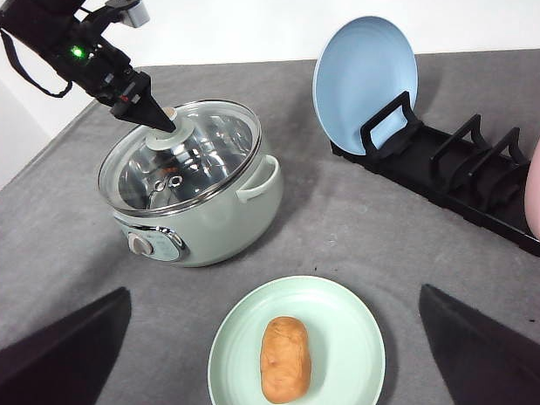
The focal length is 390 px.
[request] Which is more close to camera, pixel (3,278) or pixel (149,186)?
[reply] pixel (149,186)
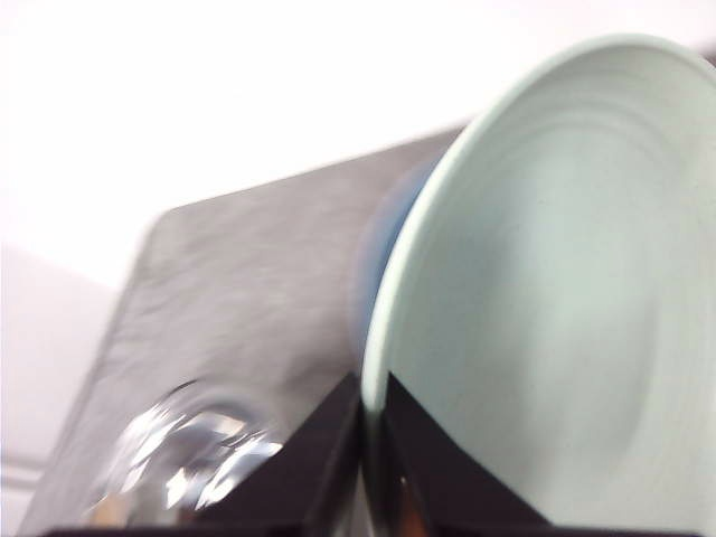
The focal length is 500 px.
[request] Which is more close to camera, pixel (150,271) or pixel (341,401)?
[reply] pixel (341,401)
